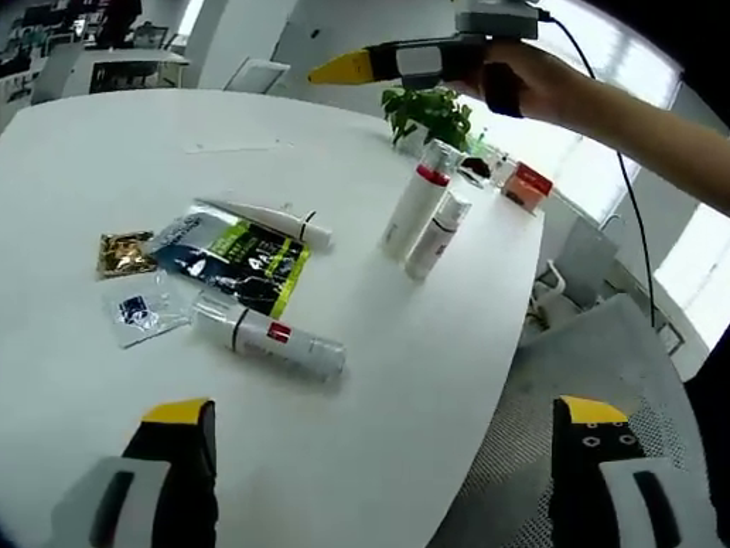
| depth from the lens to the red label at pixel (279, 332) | 20.9 cm. |
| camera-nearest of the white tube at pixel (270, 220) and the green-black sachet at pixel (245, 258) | The green-black sachet. |
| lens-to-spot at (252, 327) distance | 20.3 cm. |
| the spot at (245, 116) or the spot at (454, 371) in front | The spot at (454, 371). |
